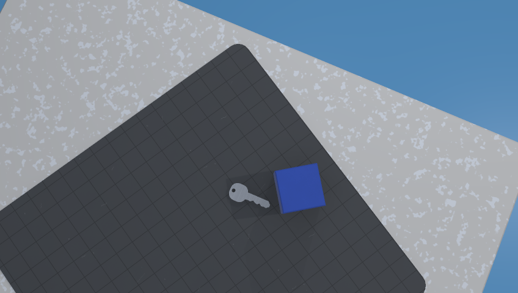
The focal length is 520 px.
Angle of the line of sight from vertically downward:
7°
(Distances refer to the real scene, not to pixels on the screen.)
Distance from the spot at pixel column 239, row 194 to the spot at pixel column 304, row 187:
8 cm
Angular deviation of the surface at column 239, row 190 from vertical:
90°
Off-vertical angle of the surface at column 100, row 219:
90°
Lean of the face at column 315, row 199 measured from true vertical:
90°
